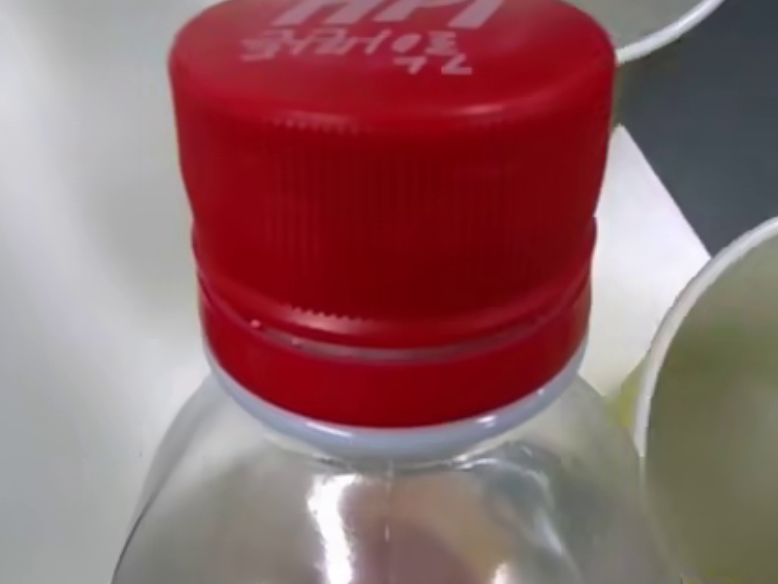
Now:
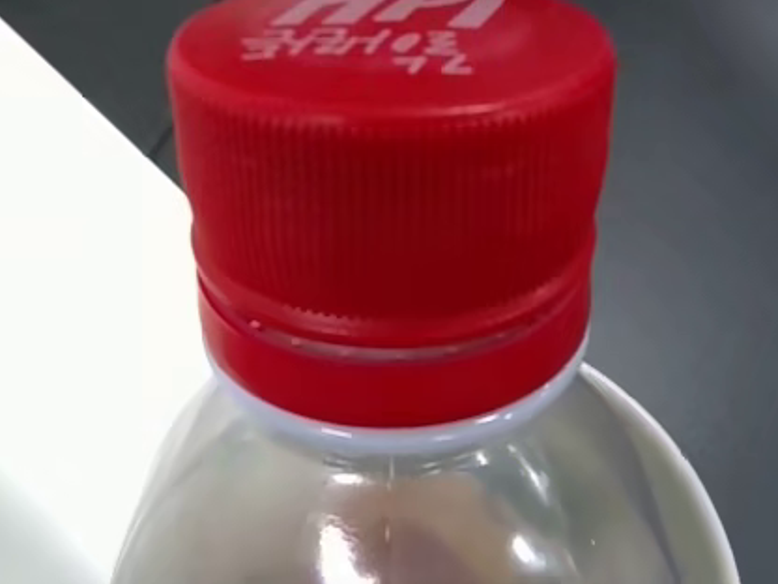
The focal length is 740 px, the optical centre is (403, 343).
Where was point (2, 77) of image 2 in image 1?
out of view
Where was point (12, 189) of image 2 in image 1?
out of view
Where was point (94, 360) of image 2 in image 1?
out of view
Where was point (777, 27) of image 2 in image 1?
out of view
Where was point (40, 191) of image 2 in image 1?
out of view
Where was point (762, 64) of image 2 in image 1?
out of view
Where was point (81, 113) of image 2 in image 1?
out of view
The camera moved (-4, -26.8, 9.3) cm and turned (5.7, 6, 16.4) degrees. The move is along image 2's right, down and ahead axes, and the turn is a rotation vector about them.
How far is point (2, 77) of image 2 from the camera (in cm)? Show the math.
Match in image 1: out of view, so can't triangulate
Estimated depth ≈ 57.4 cm
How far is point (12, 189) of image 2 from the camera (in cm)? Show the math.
Match in image 1: out of view, so can't triangulate
Estimated depth ≈ 54.6 cm
